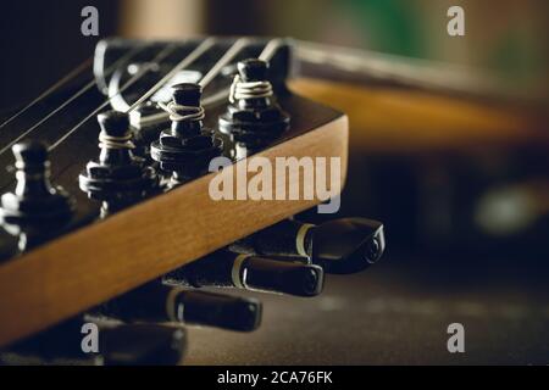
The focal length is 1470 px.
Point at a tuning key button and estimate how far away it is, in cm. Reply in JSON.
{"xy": [250, 274], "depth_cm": 35.1}
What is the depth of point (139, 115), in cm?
40.3
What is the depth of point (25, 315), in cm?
31.7
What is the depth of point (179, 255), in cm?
34.8
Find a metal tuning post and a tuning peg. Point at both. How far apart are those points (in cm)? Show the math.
Metal tuning post: pixel (117, 167), depth: about 35.1 cm
Tuning peg: pixel (107, 344), depth: about 32.0 cm
Gap in the image plane: about 3.9 cm
Depth gap = 35.1 - 32.0 = 3.1 cm
Distance = sqrt(gap in the image plane^2 + depth gap^2) = sqrt(3.9^2 + 3.1^2) = 5.0 cm
